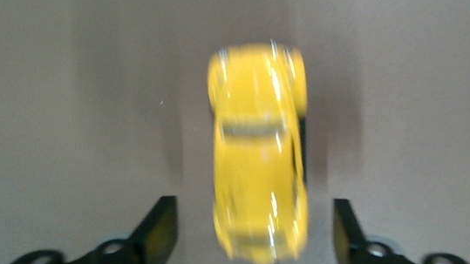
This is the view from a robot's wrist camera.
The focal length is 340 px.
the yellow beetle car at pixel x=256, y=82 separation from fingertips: 7.1 cm.
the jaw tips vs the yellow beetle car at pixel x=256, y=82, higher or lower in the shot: Lower.
